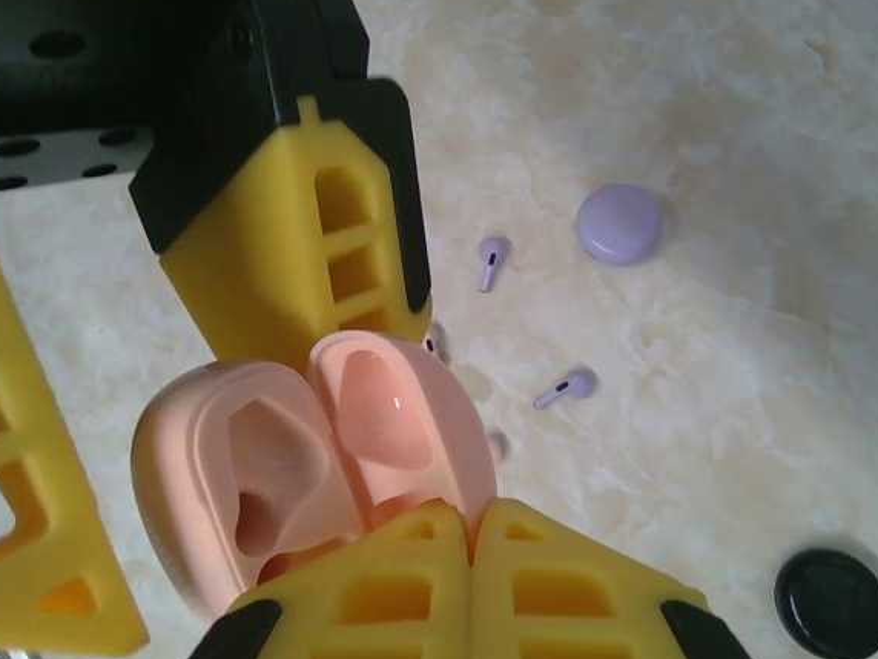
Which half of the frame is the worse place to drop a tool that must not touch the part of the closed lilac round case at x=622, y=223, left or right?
Right.
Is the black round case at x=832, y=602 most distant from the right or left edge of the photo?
Left.
